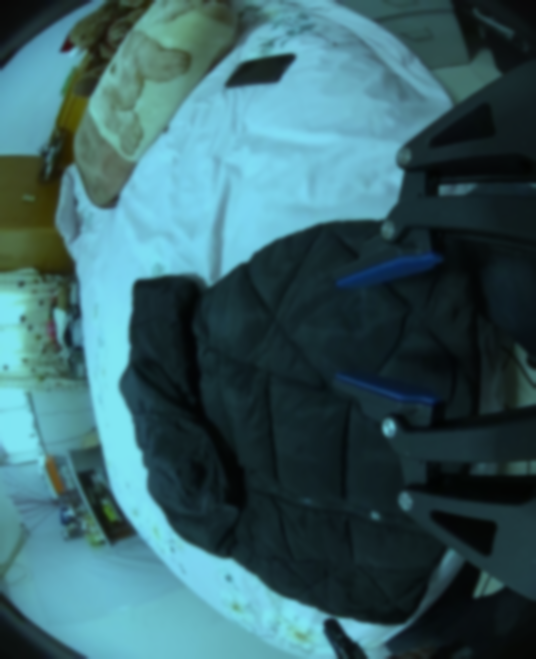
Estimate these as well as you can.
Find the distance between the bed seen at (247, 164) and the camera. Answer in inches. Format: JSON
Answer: {"value_in": 10.7}
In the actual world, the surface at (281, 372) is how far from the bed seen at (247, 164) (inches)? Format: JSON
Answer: {"value_in": 10.2}
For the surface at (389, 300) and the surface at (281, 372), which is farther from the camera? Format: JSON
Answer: {"value": "surface at (281, 372)"}
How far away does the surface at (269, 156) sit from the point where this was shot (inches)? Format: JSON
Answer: {"value_in": 9.8}
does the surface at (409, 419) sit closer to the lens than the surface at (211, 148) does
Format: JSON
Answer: {"value": true}
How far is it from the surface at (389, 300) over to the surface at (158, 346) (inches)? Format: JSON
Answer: {"value_in": 11.4}
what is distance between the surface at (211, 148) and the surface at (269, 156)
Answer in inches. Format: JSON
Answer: {"value_in": 5.8}
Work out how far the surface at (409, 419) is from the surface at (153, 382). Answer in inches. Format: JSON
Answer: {"value_in": 12.9}
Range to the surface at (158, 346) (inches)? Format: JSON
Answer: {"value_in": 12.5}
